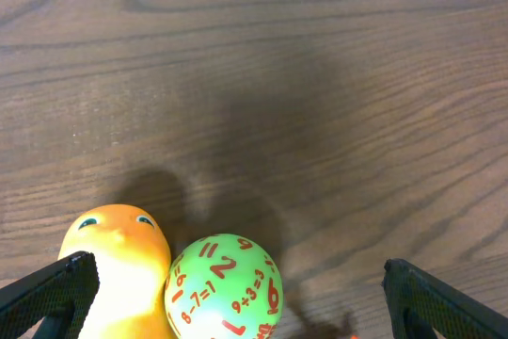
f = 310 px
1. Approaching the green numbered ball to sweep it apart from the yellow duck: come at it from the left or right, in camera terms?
left
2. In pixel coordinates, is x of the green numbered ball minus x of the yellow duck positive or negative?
positive
